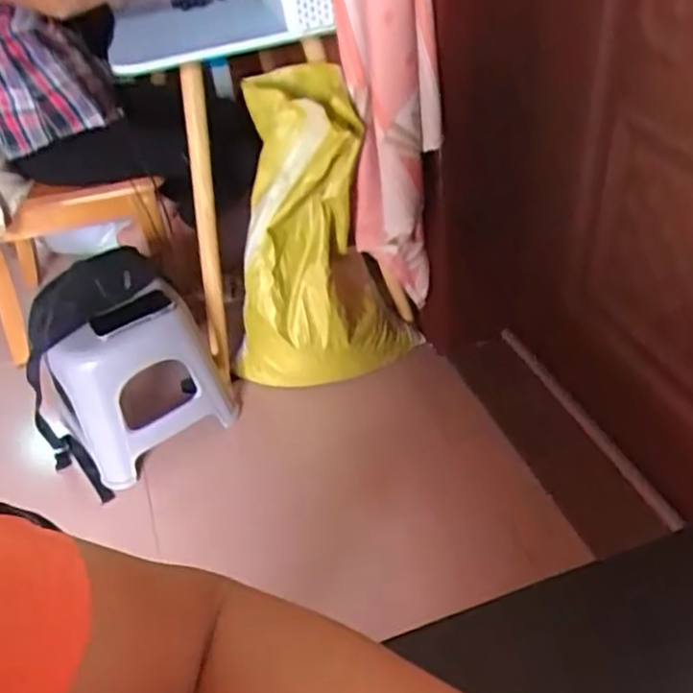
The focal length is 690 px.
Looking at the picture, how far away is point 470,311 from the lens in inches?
67.15

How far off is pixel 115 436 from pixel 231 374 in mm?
305

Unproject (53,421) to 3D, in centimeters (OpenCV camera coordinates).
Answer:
(-58.7, 15.1, 138.1)

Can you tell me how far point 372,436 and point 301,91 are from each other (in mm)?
750

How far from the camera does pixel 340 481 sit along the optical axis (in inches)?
63.81

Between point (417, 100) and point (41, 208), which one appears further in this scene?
point (41, 208)

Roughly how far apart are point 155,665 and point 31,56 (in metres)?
1.304

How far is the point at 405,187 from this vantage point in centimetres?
124.5

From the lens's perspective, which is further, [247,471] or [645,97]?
[247,471]

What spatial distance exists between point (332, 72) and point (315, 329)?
48.9cm

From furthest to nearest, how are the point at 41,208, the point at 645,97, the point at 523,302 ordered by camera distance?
the point at 523,302 > the point at 41,208 > the point at 645,97

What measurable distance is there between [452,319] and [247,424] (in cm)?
56.0

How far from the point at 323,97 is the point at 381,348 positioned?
0.593 metres

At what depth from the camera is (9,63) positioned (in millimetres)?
1269

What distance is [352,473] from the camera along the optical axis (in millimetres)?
1607

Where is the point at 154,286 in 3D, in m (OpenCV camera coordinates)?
(-0.374, -0.117, 1.340)

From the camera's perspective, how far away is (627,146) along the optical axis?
1.055 metres

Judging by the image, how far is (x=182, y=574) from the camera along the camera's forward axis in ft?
1.045

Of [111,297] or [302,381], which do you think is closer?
[111,297]

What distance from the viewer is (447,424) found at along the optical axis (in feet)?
4.894

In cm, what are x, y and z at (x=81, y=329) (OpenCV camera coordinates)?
(-48.7, -3.1, 126.6)

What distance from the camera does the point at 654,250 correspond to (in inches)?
47.12

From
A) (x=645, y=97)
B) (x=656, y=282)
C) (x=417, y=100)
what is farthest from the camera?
(x=656, y=282)
